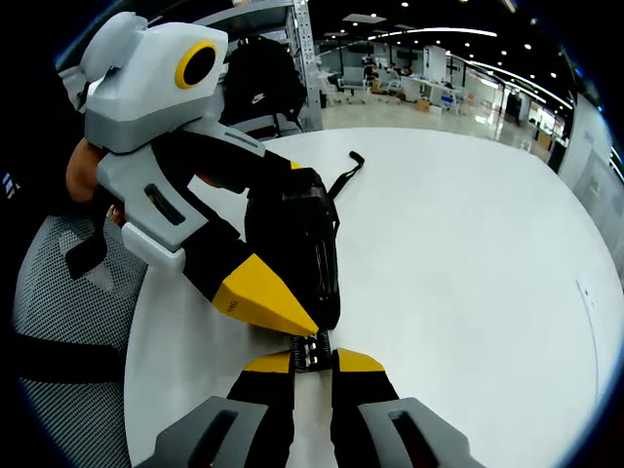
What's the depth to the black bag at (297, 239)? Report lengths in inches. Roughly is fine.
4 in
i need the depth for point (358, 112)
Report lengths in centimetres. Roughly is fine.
275 cm
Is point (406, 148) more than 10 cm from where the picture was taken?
yes
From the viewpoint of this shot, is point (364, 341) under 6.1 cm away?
no
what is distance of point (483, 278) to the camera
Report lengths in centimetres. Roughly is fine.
14 cm
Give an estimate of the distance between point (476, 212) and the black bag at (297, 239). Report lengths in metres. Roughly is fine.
0.23 m
